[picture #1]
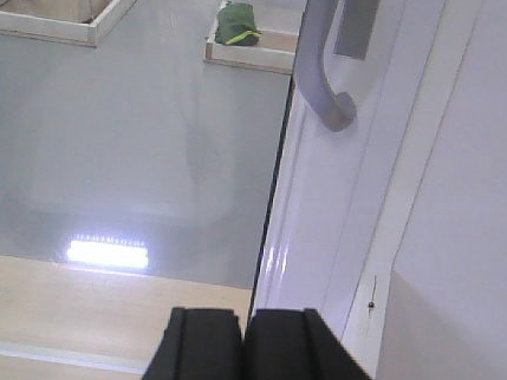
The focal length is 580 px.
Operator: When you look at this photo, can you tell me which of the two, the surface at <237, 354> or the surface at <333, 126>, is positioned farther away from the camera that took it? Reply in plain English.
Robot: Of the surface at <237, 354> and the surface at <333, 126>, the one farther from the camera is the surface at <333, 126>.
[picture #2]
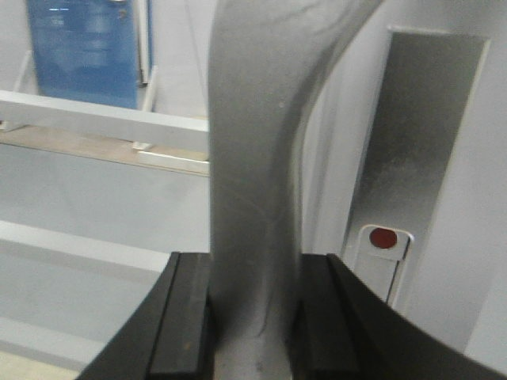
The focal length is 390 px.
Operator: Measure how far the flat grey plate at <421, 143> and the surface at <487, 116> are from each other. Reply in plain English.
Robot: The surface at <487, 116> lies at a distance from the flat grey plate at <421, 143> of about 30 millimeters.
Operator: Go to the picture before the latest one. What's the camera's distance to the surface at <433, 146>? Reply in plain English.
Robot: Measured from the camera, the surface at <433, 146> is 553 millimeters away.
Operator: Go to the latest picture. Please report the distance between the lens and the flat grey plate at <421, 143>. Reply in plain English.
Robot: From the lens, the flat grey plate at <421, 143> is about 189 millimeters away.
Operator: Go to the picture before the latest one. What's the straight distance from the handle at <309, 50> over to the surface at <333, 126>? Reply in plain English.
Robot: Taking depth into account, the handle at <309, 50> and the surface at <333, 126> are 83 millimeters apart.
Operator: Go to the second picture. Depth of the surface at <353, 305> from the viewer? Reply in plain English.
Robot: The camera is separated from the surface at <353, 305> by 80 millimeters.
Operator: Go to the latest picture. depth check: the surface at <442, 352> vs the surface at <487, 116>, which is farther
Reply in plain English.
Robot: Measured from the camera, the farther of the surface at <442, 352> and the surface at <487, 116> is the surface at <487, 116>.
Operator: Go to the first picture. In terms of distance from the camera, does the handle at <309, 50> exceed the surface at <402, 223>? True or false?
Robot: False
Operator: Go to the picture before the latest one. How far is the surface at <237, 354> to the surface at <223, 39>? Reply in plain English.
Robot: The estimated distance from the surface at <223, 39> to the surface at <237, 354> is 441 millimeters.
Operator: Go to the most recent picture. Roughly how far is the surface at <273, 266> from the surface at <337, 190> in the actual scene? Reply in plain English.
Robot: The vector from the surface at <273, 266> to the surface at <337, 190> has a length of 140 millimeters.
